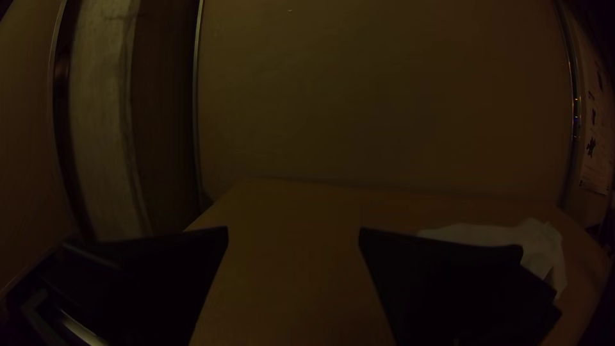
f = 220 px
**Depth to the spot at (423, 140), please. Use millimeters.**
503 millimeters

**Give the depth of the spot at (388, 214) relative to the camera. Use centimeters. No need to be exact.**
40 centimeters

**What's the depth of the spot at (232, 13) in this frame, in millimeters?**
477 millimeters

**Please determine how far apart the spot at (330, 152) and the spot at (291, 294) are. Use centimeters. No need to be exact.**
41 centimeters

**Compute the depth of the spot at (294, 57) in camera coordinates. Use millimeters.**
506 millimeters

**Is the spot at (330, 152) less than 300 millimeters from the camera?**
No

